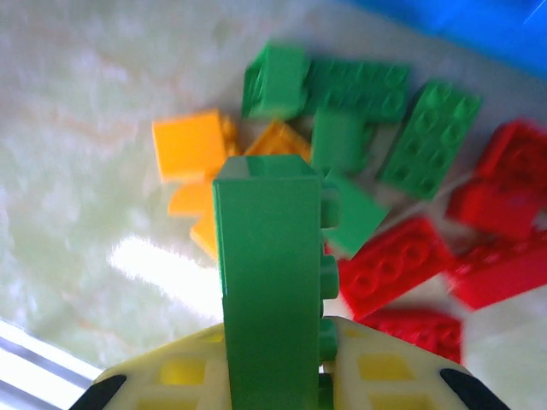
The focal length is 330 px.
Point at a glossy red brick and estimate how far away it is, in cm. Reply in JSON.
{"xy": [500, 269], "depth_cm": 17.6}
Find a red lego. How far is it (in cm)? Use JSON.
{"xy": [408, 254], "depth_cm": 19.0}
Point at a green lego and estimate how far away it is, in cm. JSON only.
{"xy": [422, 154], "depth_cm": 18.6}
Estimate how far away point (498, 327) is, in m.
0.207
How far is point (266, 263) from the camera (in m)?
0.064
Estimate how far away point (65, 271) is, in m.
0.227
